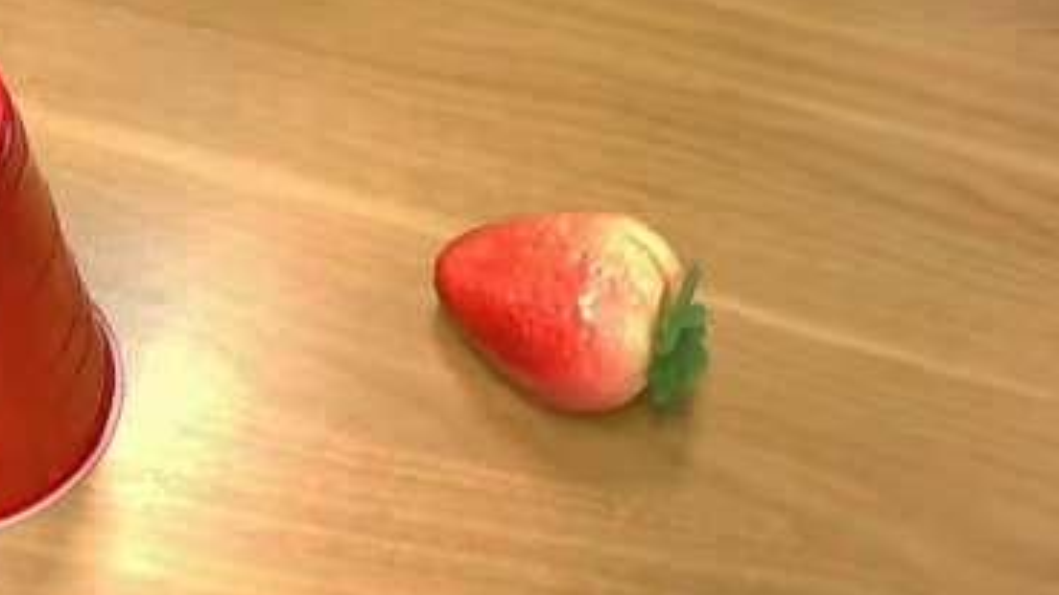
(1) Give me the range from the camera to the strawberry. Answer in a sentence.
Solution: The camera is separated from the strawberry by 31.5 centimeters.
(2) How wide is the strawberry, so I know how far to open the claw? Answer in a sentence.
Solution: For the strawberry, the width is 7.3 centimeters.
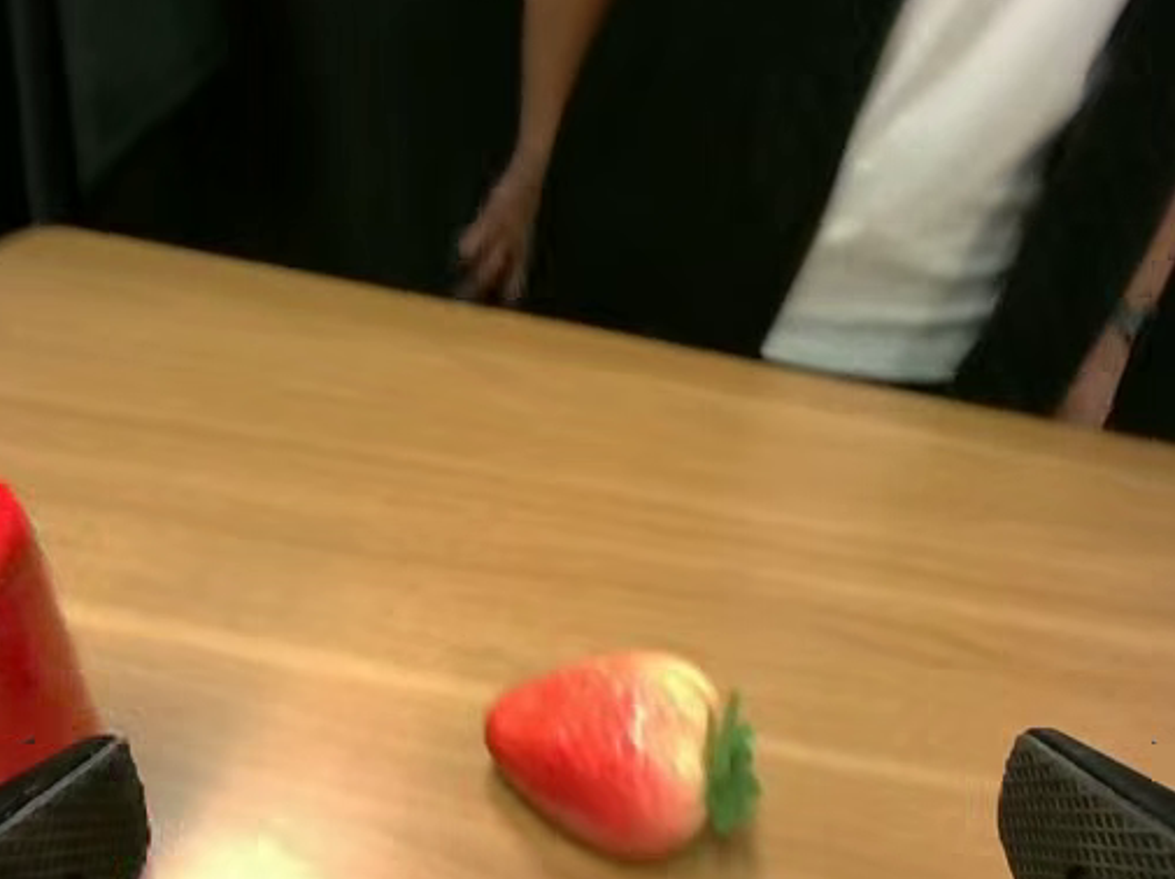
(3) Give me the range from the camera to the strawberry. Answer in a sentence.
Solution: The camera is separated from the strawberry by 25.3 centimeters.
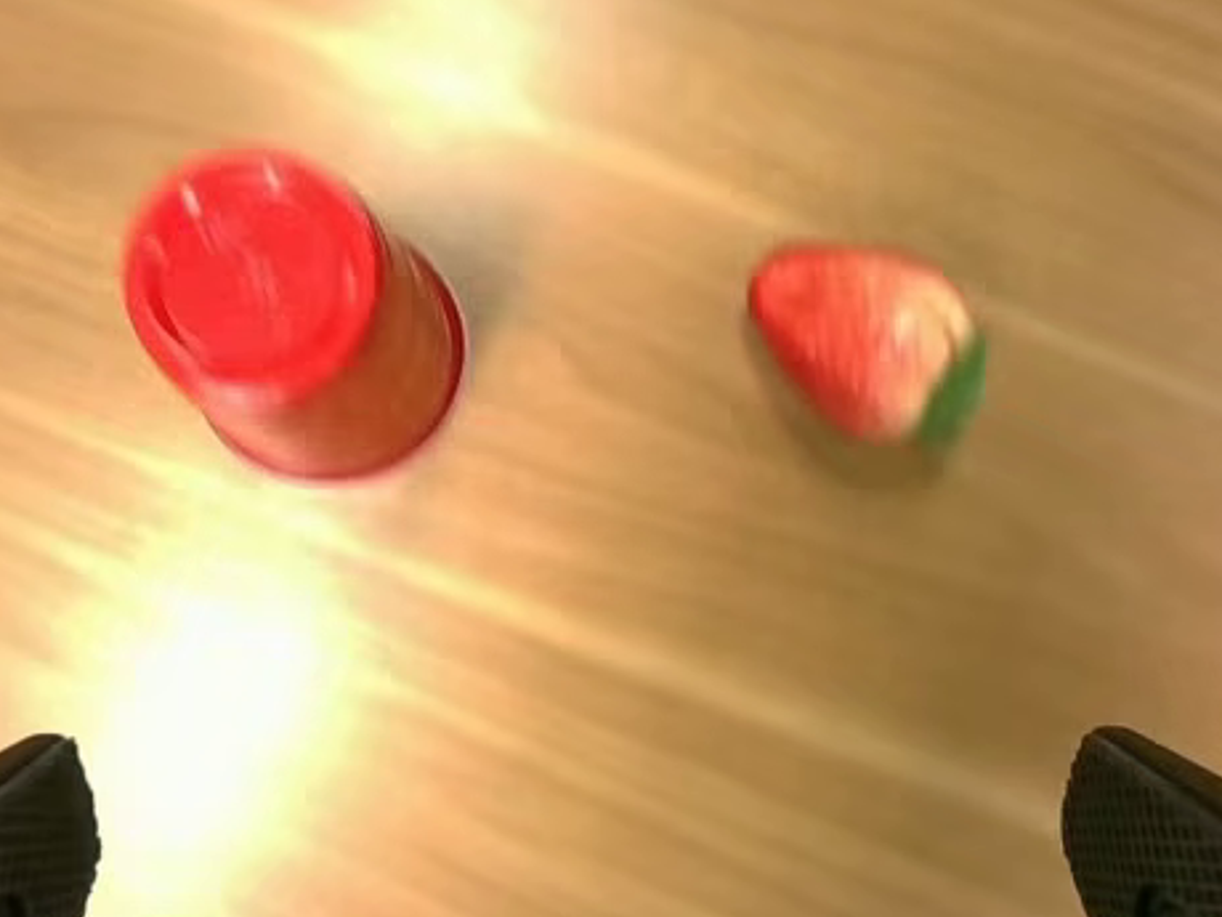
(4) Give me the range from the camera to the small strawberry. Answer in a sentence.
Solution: The camera is separated from the small strawberry by 32.6 centimeters.
